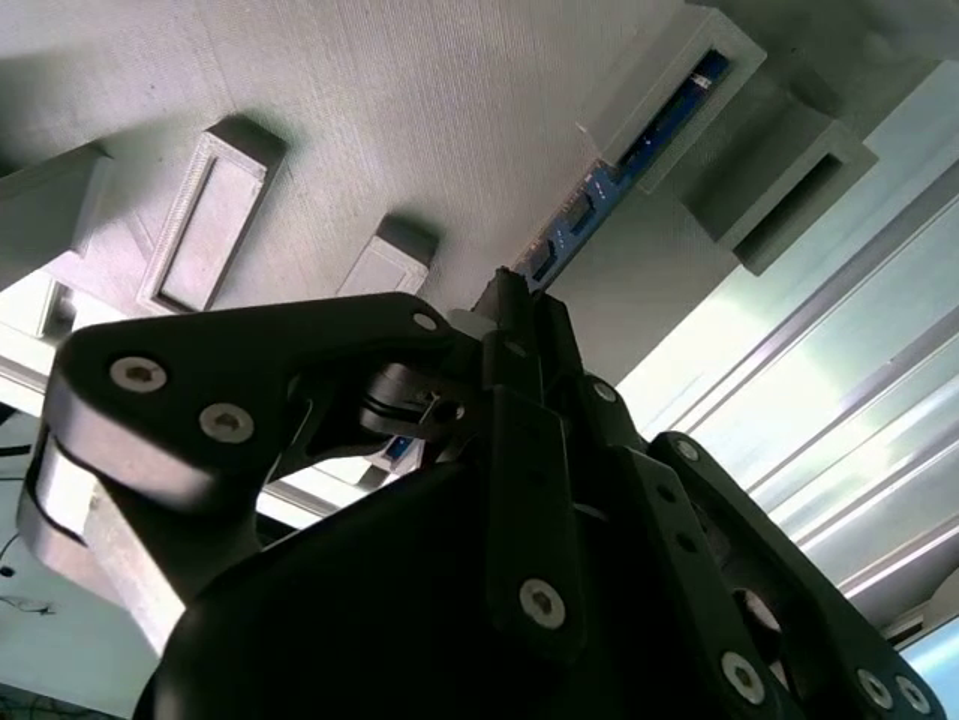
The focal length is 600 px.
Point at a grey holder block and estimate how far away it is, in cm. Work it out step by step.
Position in the image: (770, 194)
Edge pixels: (749, 152), (816, 219)
Apparent size = sqrt((816 - 749)^2 + (219 - 152)^2) = 95 px
Actual size: about 2.2 cm
Depth = focal length * actual size / apparent size = 600 * 2.2 / 95 = 13.9 cm
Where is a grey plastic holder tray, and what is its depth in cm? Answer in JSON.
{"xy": [237, 156], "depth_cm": 14.4}
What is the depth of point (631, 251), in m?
0.166
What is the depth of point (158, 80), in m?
0.144
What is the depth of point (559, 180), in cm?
15.6
